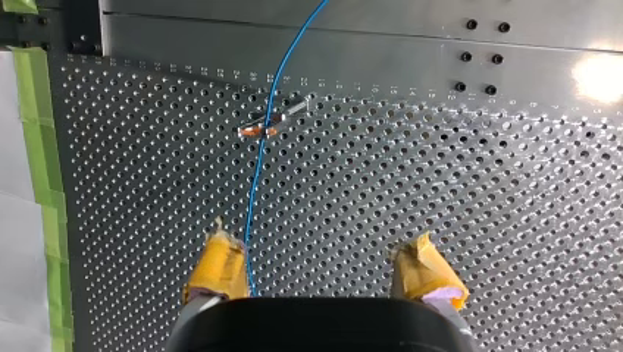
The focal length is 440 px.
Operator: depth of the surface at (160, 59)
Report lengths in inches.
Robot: 20.6
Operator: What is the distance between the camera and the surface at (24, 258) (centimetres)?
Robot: 68.2
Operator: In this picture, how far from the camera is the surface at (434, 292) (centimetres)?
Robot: 11.2
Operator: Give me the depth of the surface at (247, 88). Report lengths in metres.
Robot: 0.512
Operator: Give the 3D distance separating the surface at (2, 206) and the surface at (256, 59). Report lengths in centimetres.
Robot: 45.9
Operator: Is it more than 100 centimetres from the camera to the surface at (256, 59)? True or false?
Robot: False.
